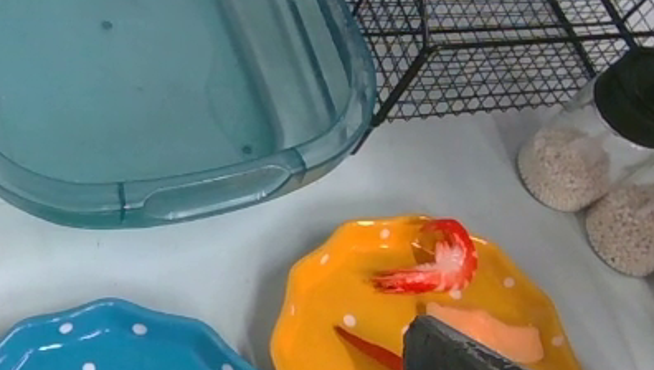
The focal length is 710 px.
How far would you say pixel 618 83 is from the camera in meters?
0.48

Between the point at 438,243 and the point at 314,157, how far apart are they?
0.381 ft

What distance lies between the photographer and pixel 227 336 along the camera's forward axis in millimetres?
412

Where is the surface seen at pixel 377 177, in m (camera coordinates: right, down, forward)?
(0.032, -0.004, 0.509)

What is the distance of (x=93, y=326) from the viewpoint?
371 mm

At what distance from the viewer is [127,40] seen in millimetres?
494

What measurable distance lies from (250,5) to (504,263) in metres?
0.25

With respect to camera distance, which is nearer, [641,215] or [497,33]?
[641,215]

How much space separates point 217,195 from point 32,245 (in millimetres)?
123

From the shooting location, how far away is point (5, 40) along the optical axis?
0.46 meters

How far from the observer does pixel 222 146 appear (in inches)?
18.78

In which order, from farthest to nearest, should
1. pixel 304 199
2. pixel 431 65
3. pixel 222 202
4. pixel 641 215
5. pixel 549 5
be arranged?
pixel 549 5 → pixel 431 65 → pixel 641 215 → pixel 304 199 → pixel 222 202

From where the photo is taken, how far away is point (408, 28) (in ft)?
1.91

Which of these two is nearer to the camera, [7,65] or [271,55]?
[7,65]

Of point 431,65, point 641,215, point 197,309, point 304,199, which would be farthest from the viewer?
point 431,65

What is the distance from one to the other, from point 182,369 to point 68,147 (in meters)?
0.16

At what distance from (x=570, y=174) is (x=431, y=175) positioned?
9.3cm

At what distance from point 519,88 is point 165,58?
0.28 metres

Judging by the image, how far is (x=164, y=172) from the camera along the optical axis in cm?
45.1

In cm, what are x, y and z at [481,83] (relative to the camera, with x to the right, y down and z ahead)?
(11.6, -7.8, 59.1)

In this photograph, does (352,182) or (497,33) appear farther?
(497,33)

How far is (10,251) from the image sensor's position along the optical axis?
0.39 meters

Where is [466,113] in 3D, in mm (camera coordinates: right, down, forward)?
(102, -53, 570)
